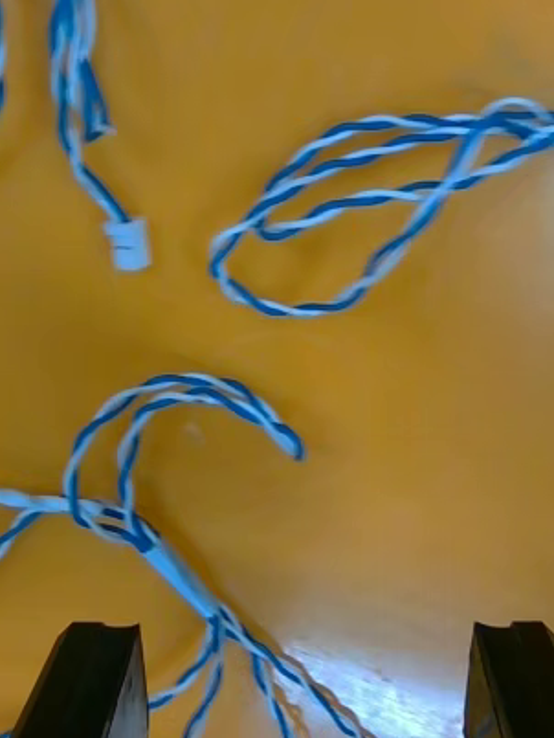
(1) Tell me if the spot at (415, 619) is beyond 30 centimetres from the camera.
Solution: No.
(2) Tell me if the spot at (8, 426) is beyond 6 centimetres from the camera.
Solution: Yes.
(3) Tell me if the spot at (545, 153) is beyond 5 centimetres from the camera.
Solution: Yes.
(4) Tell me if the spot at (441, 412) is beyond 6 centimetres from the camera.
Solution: Yes.
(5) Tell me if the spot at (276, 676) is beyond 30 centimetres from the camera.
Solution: No.
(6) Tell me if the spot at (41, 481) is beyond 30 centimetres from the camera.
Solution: No.
